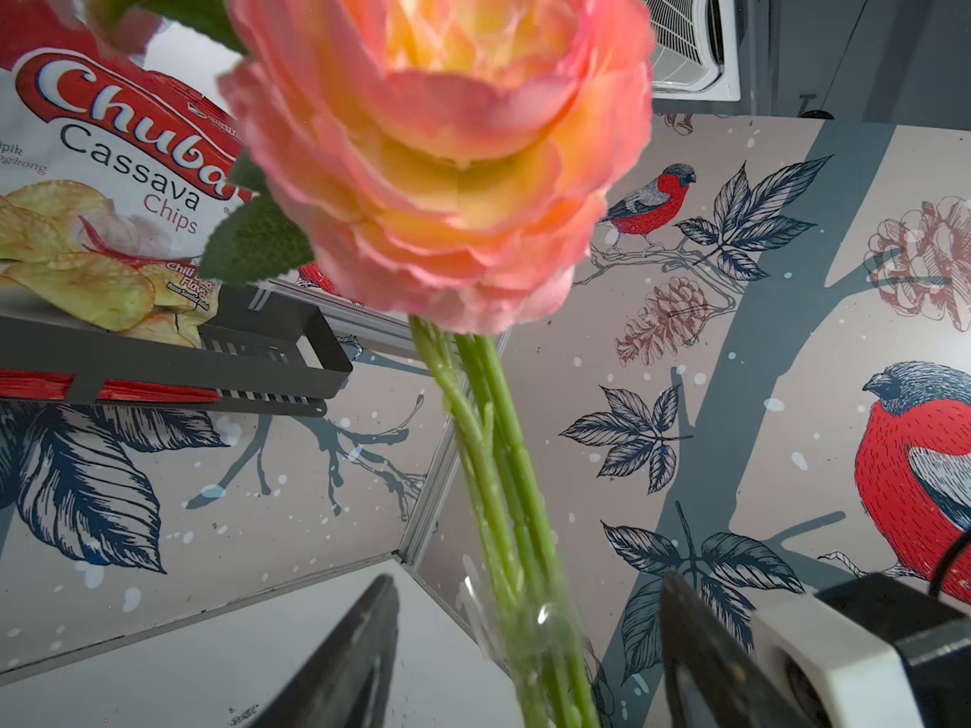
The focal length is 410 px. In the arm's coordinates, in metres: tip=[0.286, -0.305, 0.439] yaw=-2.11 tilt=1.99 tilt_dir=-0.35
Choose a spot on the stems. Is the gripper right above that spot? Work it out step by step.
Stems: at (506, 505)
Where the gripper would land: (517, 609)
Gap right in the picture ≈ -0.011 m
Gap up in the picture ≈ 0.007 m
Picture right, in the arm's axes = (cos(yaw), sin(yaw)) = (cos(-2.11), sin(-2.11)) = (-0.513, -0.858)
Picture up, in the arm's axes = (-sin(yaw), cos(yaw)) = (0.858, -0.513)
Move = gap right × picture right + gap up × picture up = -0.011 × (-0.513, -0.858) + 0.007 × (0.858, -0.513) = (0.012, 0.006) m
New position = tip + move = (0.286, -0.305) + (0.012, 0.006) = (0.298, -0.299) m
Distance to move = √(0.012² + 0.006²) = 0.013 m
Lined up (within 0.02 m)? 0.013 < 0.02, so yes
